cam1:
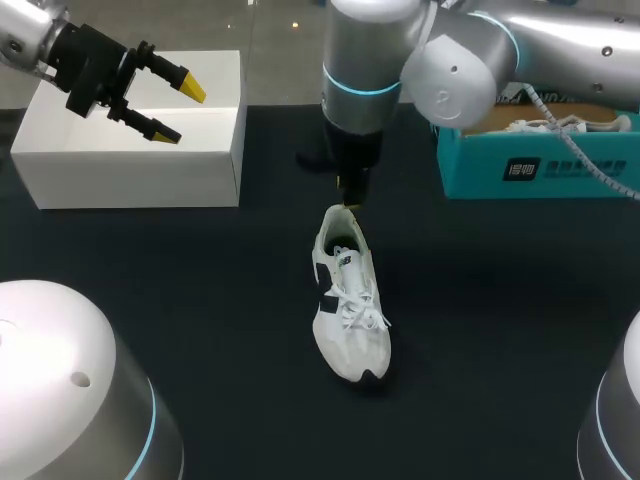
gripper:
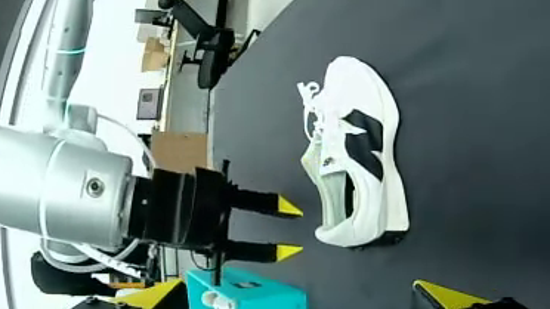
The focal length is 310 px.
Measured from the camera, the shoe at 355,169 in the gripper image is 0.385 m away.
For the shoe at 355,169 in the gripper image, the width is 0.129 m.
